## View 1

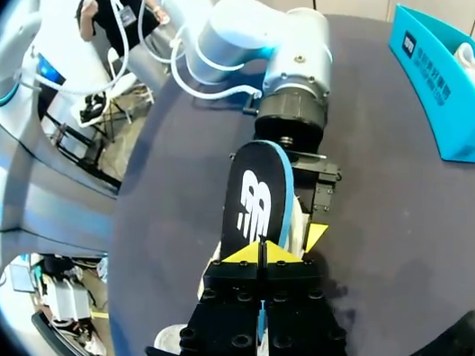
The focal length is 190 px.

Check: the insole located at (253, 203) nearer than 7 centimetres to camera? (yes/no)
No

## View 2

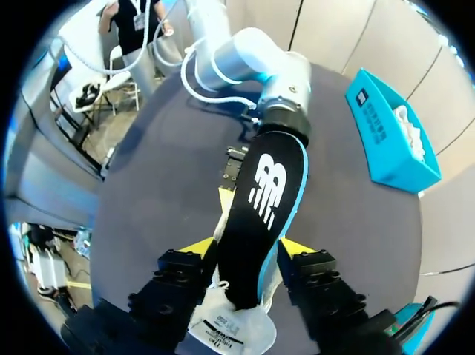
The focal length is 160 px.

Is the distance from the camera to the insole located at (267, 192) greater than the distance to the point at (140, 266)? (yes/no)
No

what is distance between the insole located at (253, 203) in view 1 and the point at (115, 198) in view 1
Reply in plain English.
Approximately 79.4 centimetres.

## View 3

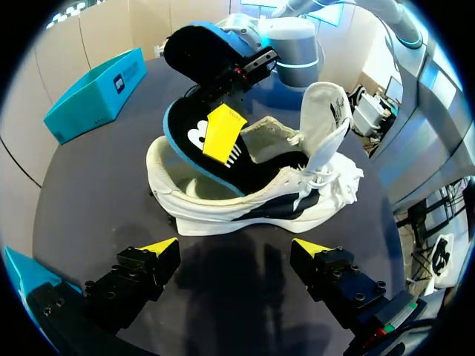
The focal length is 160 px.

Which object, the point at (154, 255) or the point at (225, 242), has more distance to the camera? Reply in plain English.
The point at (225, 242) is more distant.

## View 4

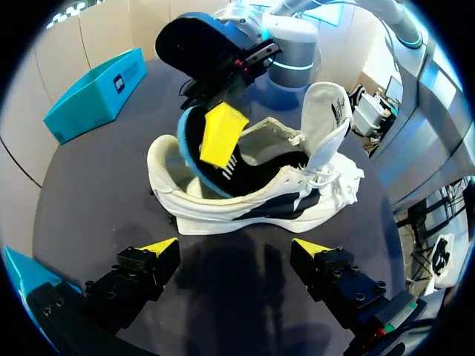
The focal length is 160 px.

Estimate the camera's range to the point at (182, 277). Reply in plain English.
Estimated at 16.2 centimetres.

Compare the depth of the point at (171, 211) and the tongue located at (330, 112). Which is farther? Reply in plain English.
It's the point at (171, 211).

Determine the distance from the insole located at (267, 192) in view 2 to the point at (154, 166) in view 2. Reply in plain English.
They're about 25.0 centimetres apart.

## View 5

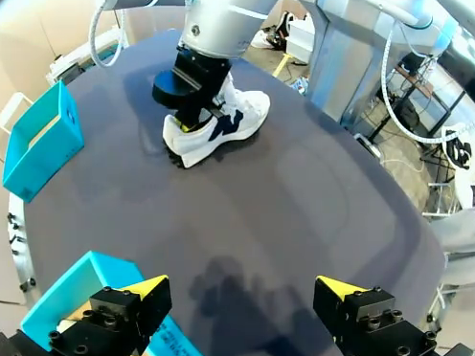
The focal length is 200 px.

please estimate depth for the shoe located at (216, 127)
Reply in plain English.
Its depth is about 42.3 centimetres.

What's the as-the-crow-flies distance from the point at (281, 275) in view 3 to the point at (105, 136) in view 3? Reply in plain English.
roughly 46.6 centimetres

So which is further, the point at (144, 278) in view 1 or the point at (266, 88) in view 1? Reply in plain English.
The point at (144, 278) in view 1 is more distant.

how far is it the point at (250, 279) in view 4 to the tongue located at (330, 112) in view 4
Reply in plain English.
roughly 19.7 centimetres

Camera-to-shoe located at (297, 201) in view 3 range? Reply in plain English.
14.5 centimetres, roughly.

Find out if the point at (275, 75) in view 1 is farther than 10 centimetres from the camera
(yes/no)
Yes

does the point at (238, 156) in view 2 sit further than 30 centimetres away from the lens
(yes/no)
No

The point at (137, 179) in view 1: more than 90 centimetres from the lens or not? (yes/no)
No

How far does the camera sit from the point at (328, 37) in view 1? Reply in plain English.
That's 21.5 centimetres.

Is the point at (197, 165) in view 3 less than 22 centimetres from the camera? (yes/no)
Yes

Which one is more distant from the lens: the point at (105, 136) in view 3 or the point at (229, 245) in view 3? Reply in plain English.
The point at (105, 136) in view 3 is further.

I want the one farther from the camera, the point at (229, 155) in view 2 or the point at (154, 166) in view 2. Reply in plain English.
Farther: the point at (154, 166) in view 2

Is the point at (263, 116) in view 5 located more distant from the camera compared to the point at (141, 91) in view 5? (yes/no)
No

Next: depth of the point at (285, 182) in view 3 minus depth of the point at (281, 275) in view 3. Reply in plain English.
Looks like -5.7 centimetres.

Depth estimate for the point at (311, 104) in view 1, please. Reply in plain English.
The point at (311, 104) in view 1 sits about 15.2 centimetres away.

